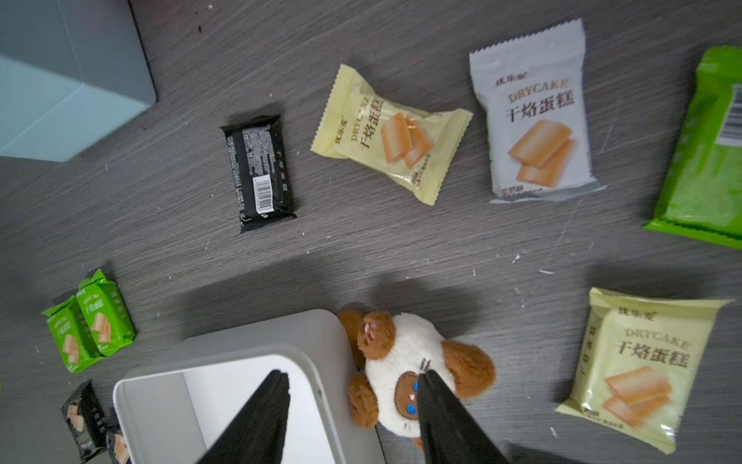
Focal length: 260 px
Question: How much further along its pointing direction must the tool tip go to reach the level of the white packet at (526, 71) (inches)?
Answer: 4.0 inches forward.

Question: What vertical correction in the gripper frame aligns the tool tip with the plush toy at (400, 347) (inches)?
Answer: For the arm to point straight at the plush toy at (400, 347), its up/down shift in the tool frame is 1.5 inches down.

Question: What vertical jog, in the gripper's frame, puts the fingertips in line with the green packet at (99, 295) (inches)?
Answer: For the arm to point straight at the green packet at (99, 295), its up/down shift in the end effector's frame is 3.5 inches down.

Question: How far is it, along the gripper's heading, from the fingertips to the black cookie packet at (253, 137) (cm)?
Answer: 14.1 centimetres in the pointing direction.

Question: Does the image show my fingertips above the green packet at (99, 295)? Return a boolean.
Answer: False.

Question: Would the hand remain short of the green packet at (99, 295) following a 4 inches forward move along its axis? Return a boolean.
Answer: true

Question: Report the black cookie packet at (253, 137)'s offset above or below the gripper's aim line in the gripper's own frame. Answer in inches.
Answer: The TCP, moving up or down in the end effector's frame to center on the black cookie packet at (253, 137), needs to go 2.4 inches up.

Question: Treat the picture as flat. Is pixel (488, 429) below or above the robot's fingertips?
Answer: Pixel (488, 429) appears below the robot's fingertips in the picture.

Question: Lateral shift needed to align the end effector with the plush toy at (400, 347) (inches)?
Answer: 0.9 inches to the right to line up with the plush toy at (400, 347).

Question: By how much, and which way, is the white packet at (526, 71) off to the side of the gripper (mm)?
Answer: 89 millimetres to the right or so.

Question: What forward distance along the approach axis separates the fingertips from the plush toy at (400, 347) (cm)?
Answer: 4.9 centimetres in the pointing direction.

